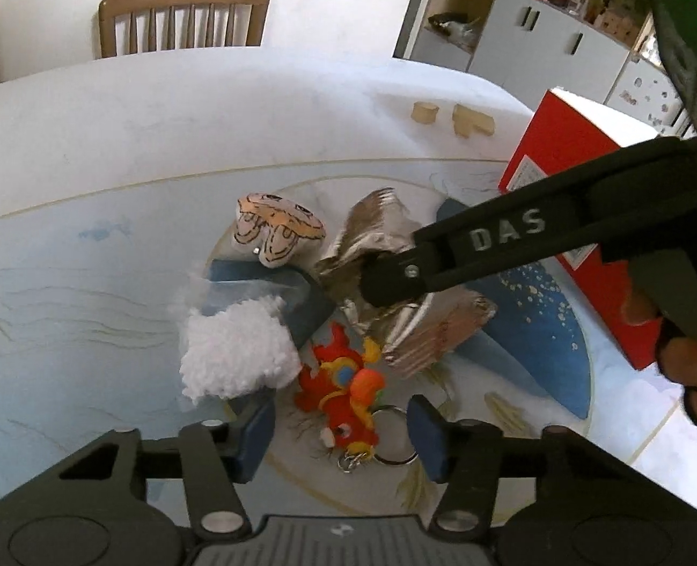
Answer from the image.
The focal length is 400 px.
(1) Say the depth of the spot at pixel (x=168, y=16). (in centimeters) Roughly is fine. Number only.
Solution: 83
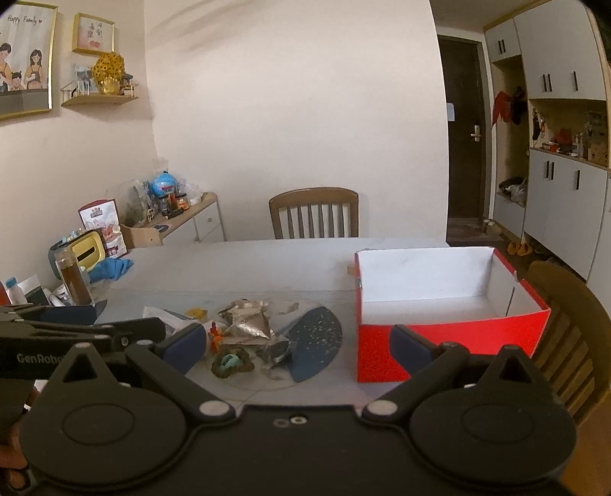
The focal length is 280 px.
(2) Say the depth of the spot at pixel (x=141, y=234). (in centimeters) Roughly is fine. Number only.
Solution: 101
